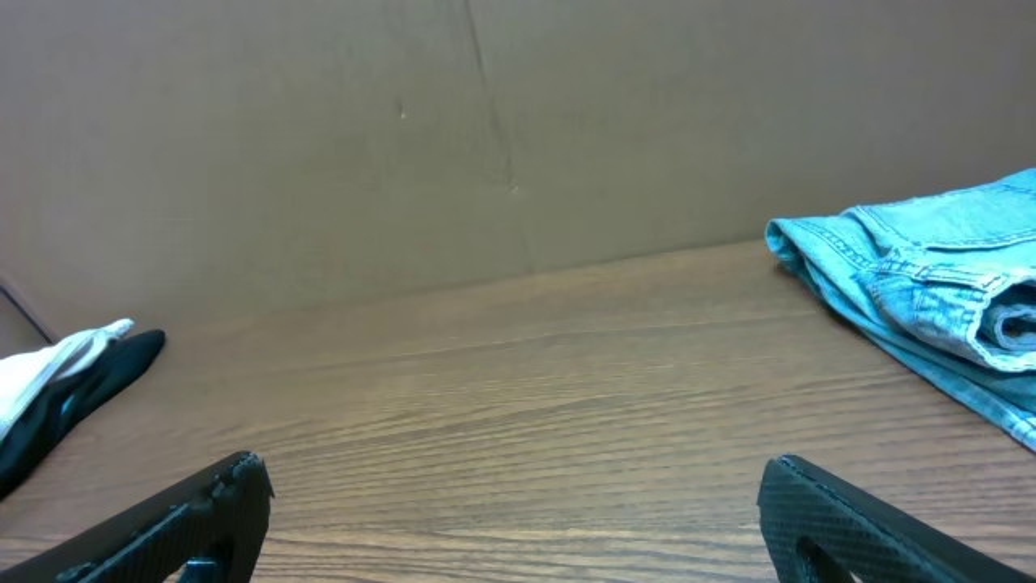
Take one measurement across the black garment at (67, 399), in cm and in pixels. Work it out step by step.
Physical span ≈ 5.2 cm
Endpoints: (54, 384), (83, 417)
Span in pixels = sqrt((83 - 54)^2 + (417 - 384)^2) = 44 px
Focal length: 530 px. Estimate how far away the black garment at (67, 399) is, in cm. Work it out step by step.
Distance = focal length * physical span / span in pixels = 530 * 5.2 / 44 = 62.6 cm
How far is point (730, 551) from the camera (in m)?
0.27
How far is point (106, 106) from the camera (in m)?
0.62
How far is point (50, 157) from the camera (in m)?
0.67
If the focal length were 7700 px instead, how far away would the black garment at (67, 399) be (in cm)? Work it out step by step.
Distance = focal length * physical span / span in pixels = 7700 * 5.2 / 44 = 910.0 cm
